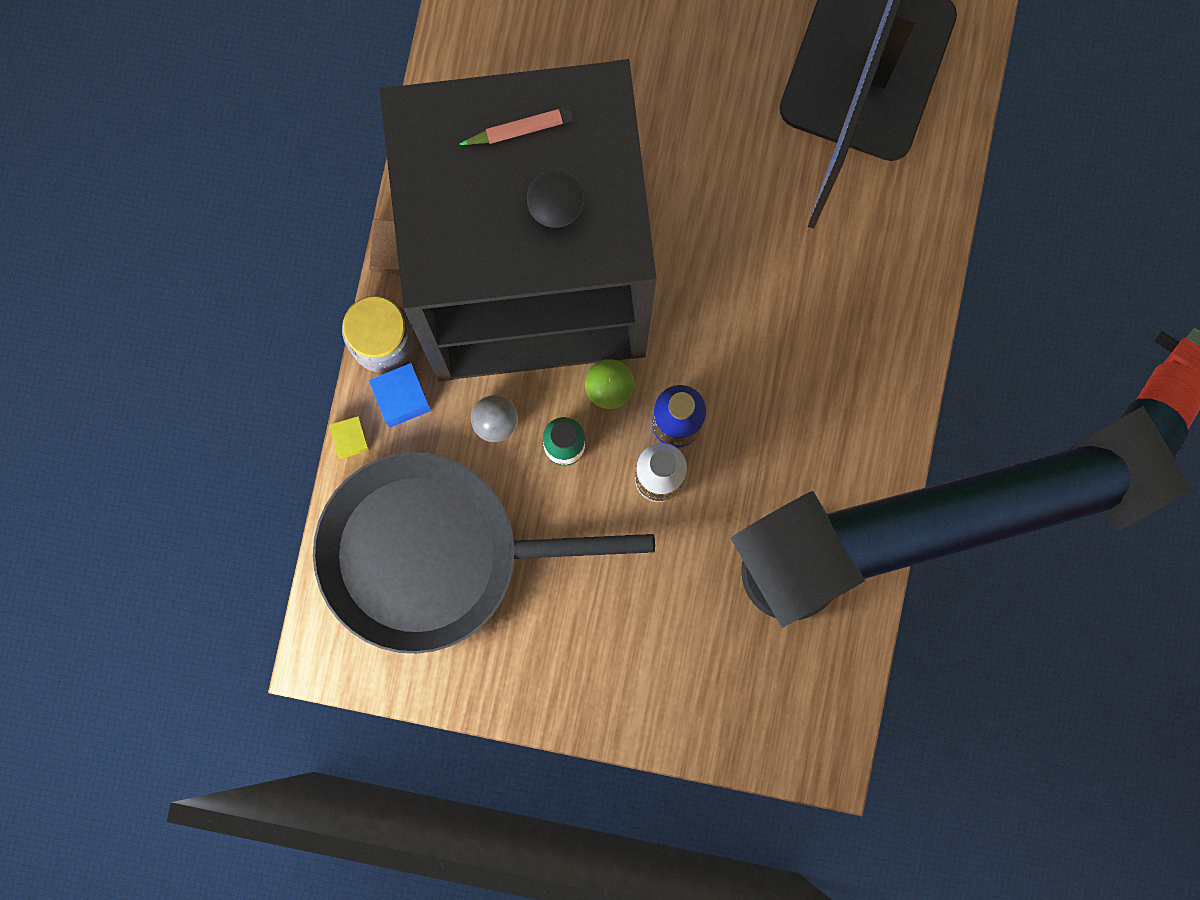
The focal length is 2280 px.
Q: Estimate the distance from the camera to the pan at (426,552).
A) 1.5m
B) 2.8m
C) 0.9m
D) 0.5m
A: B) 2.8m
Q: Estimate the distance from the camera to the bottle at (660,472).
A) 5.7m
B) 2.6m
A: B) 2.6m
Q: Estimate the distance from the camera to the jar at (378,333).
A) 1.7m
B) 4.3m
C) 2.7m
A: C) 2.7m
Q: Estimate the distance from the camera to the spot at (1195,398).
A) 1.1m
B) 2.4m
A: B) 2.4m
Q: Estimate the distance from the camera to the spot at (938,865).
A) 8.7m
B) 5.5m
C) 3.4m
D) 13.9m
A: C) 3.4m
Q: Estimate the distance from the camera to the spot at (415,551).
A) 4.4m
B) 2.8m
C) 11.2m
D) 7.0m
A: B) 2.8m
